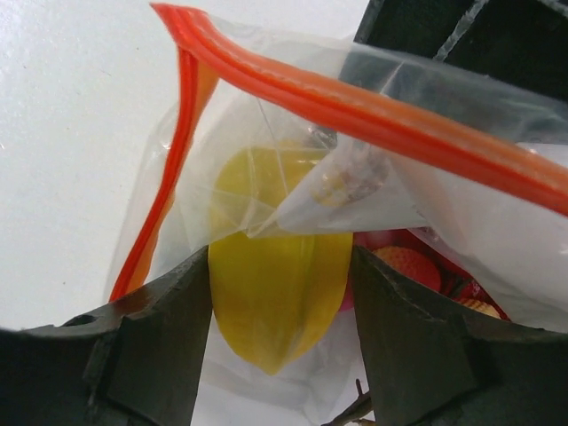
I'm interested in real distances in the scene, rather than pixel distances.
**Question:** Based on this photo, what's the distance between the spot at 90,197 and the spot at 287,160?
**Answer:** 7.6 centimeters

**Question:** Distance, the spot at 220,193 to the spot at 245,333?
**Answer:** 5.2 centimeters

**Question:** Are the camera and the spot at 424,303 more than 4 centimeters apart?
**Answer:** yep

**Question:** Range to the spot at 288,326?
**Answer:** 12.3 centimeters

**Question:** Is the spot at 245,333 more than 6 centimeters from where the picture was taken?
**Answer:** yep

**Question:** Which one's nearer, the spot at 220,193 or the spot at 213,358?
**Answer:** the spot at 220,193

